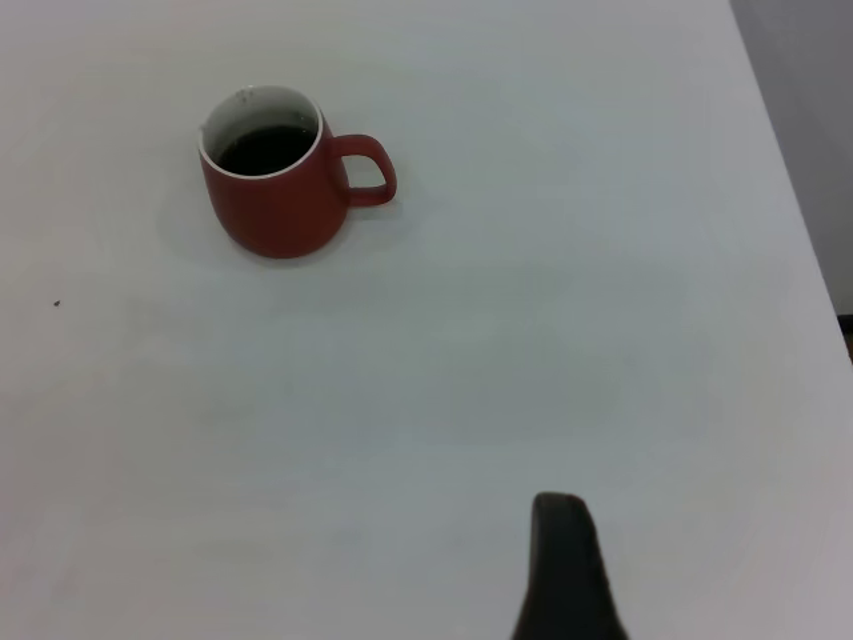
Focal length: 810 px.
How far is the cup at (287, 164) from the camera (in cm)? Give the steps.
Real span ~ 11.6 cm
Opposite edges: (237, 91), (335, 234)
Span in the image = sqrt((335 - 237)**2 + (234 - 91)**2) = 173 px
Distance = focal length * real span / span in the image = 810 * 11.6 / 173 = 54.3 cm
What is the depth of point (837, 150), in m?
0.935
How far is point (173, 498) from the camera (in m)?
0.490
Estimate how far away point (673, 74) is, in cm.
66.6
